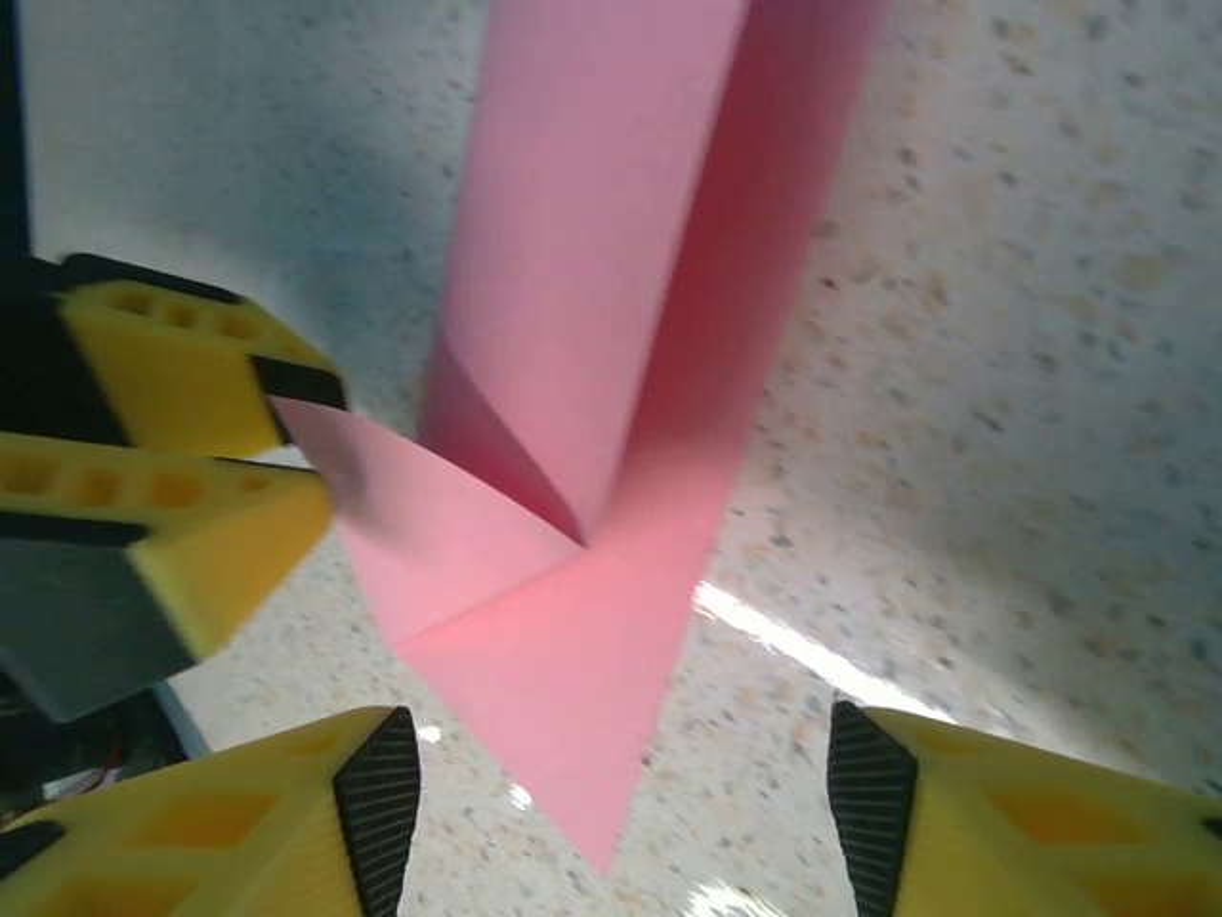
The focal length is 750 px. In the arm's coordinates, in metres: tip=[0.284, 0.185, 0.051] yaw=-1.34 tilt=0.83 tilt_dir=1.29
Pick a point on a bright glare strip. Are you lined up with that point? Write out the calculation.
Bright glare strip: pixel (715, 602)
Where the gripper would land if it went straight down: (807, 654)
Gap right in the image ≈ -0.019 m
Gap up in the image ≈ 0.006 m
Image right, in the arm's axes = (cos(yaw), sin(yaw)) = (cos(-1.34), sin(-1.34)) = (0.229, -0.973)
Image up, in the arm's axes = (-sin(yaw), cos(yaw)) = (0.973, 0.229)
Move = gap right × image right + gap up × image up = -0.019 × (0.229, -0.973) + 0.006 × (0.973, 0.229) = (0.001, 0.020) m
New position = tip + move = (0.284, 0.185) + (0.001, 0.020) = (0.285, 0.205) m
Length of the move = √(0.001² + 0.020²) = 0.02002 m
Lined up (within 0.02 m)? 0.02002 ≥ 0.02, so no
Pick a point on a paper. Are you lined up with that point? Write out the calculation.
Paper: pixel (655, 138)
Where the gripper would land if it went straight down: (807, 654)
Gap right in the image ≈ -0.030 m
Gap up in the image ≈ 0.090 m
Image right, in the arm's axes = (cos(yaw), sin(yaw)) = (cos(-1.34), sin(-1.34)) = (0.229, -0.973)
Image up, in the arm's axes = (-sin(yaw), cos(yaw)) = (0.973, 0.229)
Move = gap right × image right + gap up × image up = -0.030 × (0.229, -0.973) + 0.090 × (0.973, 0.229) = (0.081, 0.050) m
New position = tip + move = (0.284, 0.185) + (0.081, 0.050) = (0.365, 0.235) m
Length of the move = √(0.081² + 0.050²) = 0.095 m
Lined up (within 0.02 m)? 0.095 ≥ 0.02, so no
